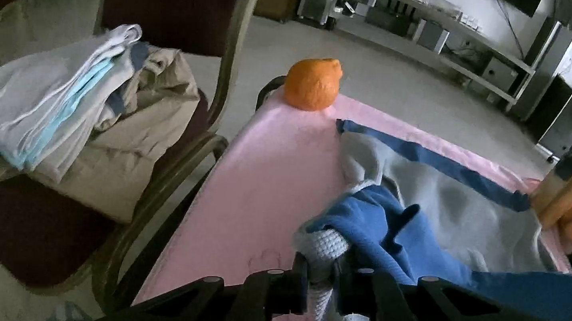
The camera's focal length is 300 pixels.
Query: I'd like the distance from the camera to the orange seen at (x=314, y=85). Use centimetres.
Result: About 48.4 centimetres.
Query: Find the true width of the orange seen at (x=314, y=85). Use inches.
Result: About 3.9 inches, judging by the image.
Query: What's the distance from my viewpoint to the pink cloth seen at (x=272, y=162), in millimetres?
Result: Maybe 420 millimetres.
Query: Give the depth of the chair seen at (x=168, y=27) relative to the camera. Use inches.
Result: It's about 15.6 inches away.
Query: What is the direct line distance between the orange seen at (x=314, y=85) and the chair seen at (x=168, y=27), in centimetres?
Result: 27.7 centimetres
